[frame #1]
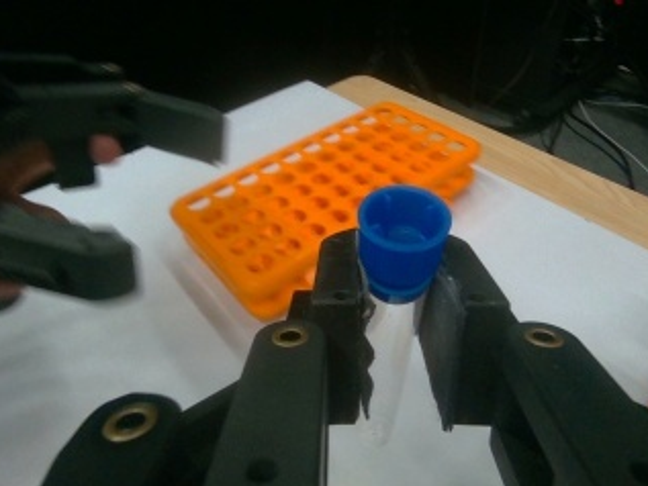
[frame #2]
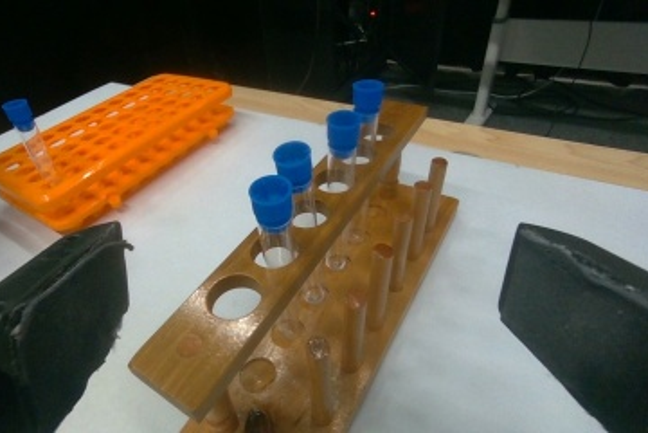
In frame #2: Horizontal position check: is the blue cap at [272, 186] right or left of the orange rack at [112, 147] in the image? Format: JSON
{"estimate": "right"}

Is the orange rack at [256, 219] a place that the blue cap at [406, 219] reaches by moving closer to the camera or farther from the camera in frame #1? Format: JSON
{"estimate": "farther"}

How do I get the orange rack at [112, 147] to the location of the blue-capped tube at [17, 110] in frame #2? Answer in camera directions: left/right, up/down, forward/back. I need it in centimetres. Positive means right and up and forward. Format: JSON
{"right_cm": -3.1, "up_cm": 1.0, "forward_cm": -9.1}

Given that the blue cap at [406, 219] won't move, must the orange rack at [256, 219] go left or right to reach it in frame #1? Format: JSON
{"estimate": "right"}

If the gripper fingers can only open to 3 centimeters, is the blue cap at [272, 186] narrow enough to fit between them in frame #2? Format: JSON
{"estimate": true}

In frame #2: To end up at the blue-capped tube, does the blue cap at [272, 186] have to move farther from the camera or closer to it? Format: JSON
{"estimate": "farther"}

